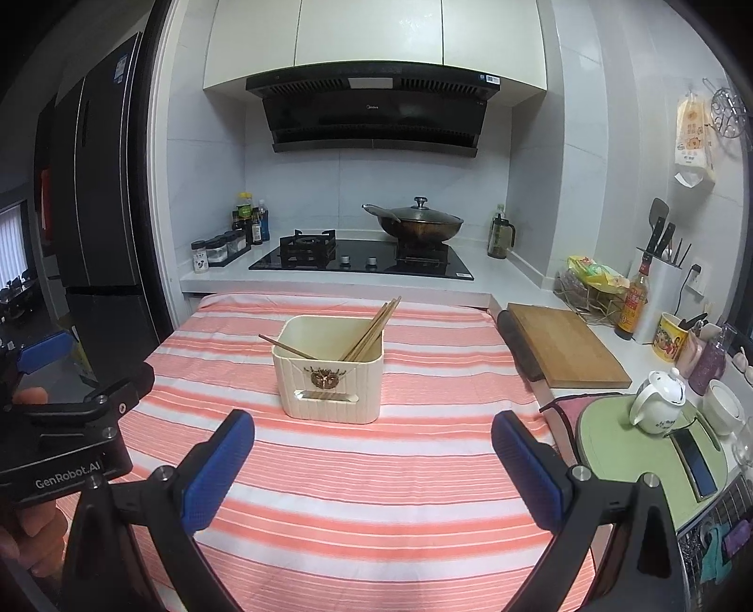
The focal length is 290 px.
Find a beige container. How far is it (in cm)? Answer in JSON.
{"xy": [330, 390], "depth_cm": 40.6}
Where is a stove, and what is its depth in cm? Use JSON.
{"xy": [299, 251], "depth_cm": 102.2}
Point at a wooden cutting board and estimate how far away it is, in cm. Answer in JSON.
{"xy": [573, 360], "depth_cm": 46.1}
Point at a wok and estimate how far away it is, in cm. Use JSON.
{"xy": [412, 224], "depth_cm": 88.6}
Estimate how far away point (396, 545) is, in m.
0.268
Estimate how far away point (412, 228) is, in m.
0.904
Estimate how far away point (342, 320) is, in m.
0.493
